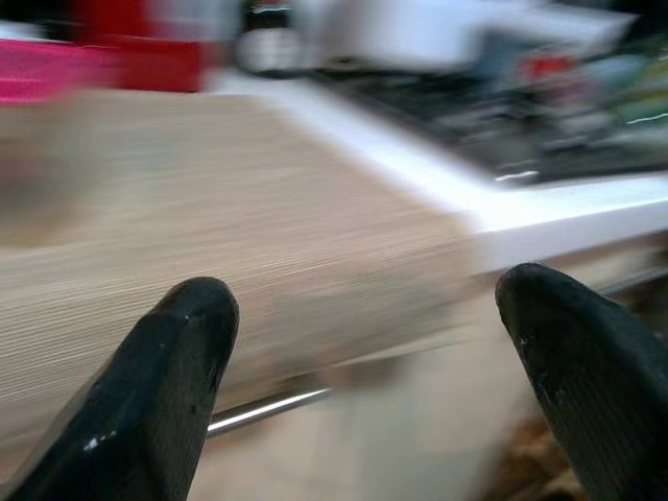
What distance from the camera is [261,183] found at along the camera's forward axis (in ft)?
0.846

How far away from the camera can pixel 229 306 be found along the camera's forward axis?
0.095 meters

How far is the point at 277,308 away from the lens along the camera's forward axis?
0.656 feet

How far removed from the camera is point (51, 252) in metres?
0.175

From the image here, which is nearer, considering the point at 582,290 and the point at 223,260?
the point at 582,290

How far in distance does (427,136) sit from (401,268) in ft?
0.625

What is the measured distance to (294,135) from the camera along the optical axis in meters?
0.347

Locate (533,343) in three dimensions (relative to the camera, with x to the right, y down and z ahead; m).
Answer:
(0.039, 0.019, 0.086)

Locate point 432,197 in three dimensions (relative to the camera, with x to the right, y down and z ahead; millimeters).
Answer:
(58, -32, 267)

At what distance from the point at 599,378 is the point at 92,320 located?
0.163 meters

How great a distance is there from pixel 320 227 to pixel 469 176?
14.3 centimetres

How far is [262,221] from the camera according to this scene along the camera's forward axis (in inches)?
8.52

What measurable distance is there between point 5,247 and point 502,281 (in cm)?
19.1

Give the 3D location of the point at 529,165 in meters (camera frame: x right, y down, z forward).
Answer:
(0.151, -0.066, 0.337)

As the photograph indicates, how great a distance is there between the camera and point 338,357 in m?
0.238

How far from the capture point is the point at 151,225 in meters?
0.202

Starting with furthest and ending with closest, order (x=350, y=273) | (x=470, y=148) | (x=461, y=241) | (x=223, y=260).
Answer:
1. (x=470, y=148)
2. (x=461, y=241)
3. (x=350, y=273)
4. (x=223, y=260)

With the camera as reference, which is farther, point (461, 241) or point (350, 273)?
point (461, 241)

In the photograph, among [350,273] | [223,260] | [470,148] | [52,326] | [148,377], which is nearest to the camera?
[148,377]

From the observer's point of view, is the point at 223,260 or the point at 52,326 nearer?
the point at 52,326

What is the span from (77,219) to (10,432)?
0.092 m

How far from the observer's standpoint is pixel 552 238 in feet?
1.002
